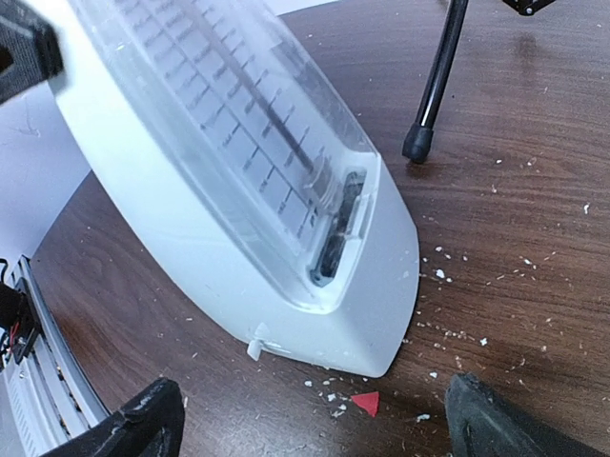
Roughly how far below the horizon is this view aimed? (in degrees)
47

